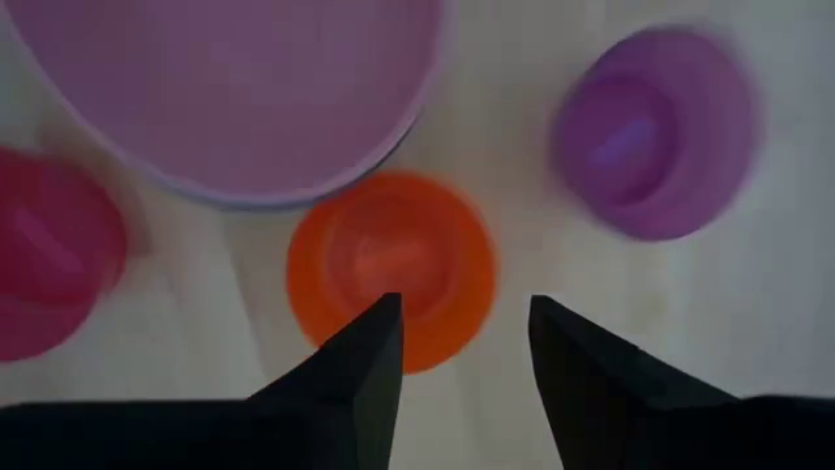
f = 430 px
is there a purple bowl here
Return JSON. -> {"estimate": true}
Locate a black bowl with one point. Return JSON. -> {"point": null}
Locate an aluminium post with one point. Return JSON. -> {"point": null}
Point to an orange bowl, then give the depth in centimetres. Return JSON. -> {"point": [393, 266], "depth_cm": 28}
